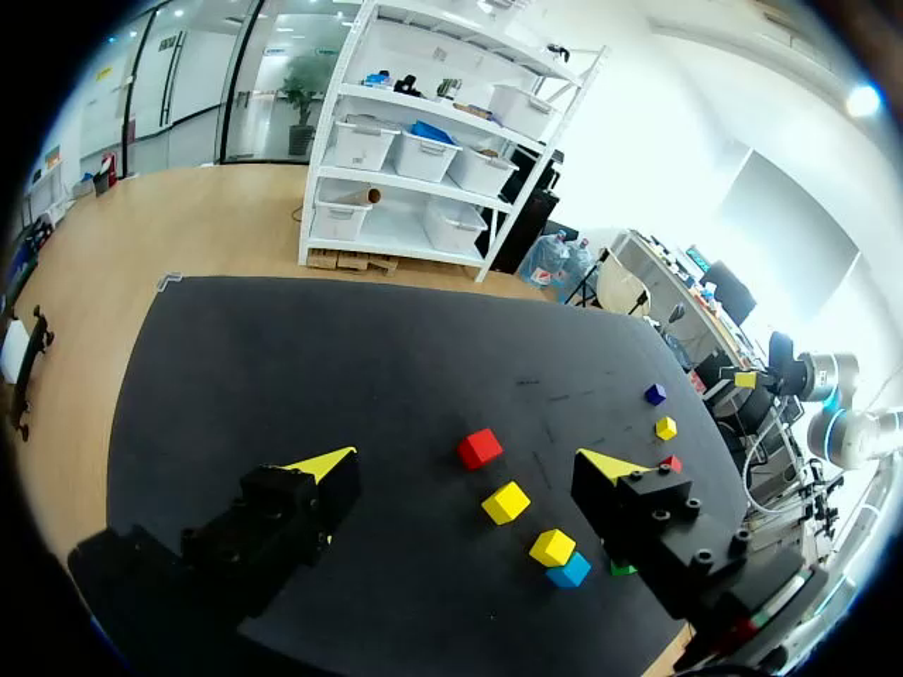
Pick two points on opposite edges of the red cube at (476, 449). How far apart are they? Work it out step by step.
Actual span: about 3.9 cm
Opposite edges: (462, 459), (495, 438)
Span in pixels = sqrt((495 - 462)^2 + (459 - 438)^2) = 39 px
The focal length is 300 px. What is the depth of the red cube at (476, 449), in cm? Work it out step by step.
Distance from the camera = focal length * actual span / span in pixels = 300 * 3.9 / 39 = 30.0 cm
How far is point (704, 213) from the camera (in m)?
2.392
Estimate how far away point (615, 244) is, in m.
2.613
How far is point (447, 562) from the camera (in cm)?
21.6
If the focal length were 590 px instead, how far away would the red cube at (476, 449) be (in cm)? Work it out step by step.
Distance from the camera = focal length * actual span / span in pixels = 590 * 3.9 / 39 = 59.0 cm
